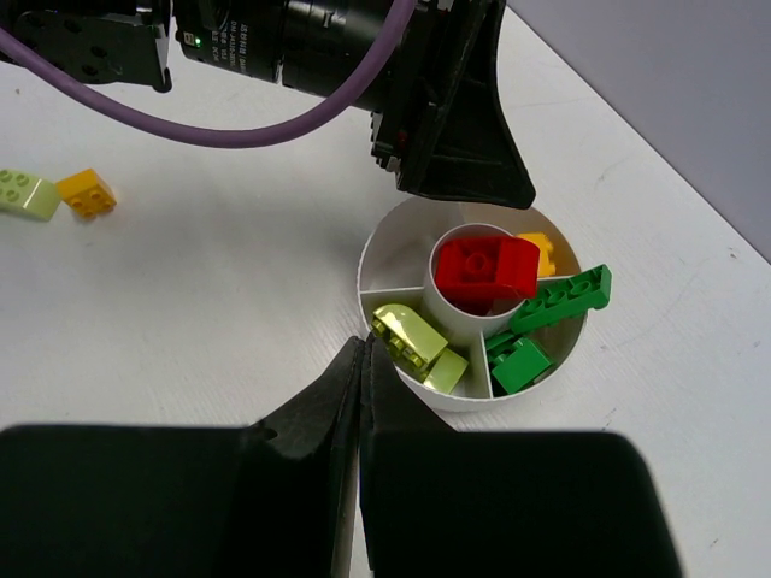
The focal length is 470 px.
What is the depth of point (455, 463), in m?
0.032
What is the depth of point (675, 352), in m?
0.388
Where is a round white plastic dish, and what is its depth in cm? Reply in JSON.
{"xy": [398, 265], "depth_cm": 40.0}
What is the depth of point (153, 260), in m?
0.405
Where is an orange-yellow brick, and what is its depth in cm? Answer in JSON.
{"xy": [84, 192], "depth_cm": 39.3}
